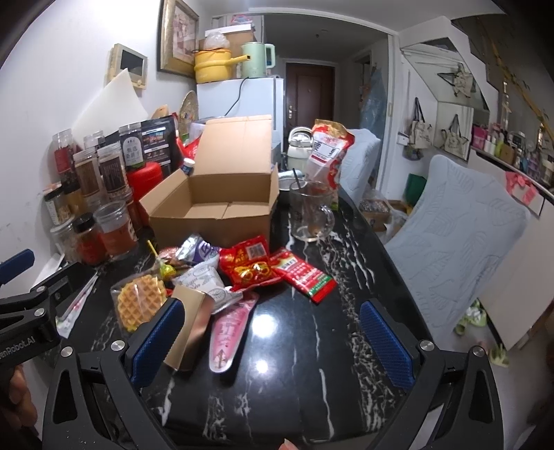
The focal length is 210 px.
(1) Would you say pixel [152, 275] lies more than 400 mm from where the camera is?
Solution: no
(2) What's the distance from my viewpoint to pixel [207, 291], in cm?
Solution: around 27.0 cm
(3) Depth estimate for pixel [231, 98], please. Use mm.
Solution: around 1017 mm
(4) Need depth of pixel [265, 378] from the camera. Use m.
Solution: around 0.212 m
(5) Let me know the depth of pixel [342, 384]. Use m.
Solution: around 0.200 m
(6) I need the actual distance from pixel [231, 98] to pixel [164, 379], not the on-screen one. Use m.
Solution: around 1.268 m
